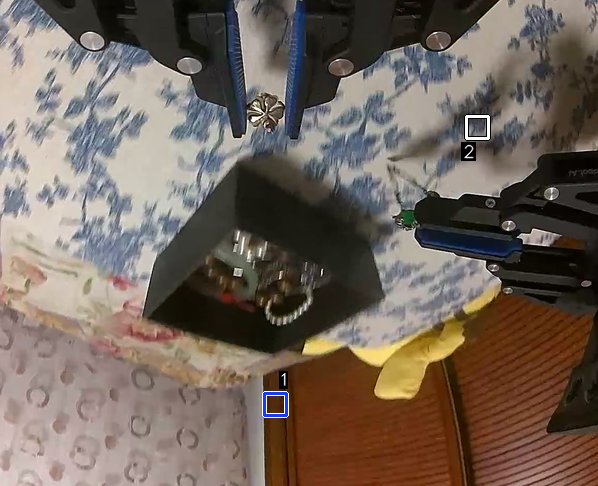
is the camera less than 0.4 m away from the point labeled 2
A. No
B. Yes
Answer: B.
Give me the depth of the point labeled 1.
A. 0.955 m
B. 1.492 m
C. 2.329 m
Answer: B.
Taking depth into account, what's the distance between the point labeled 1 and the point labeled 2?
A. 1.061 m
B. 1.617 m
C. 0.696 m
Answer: B.
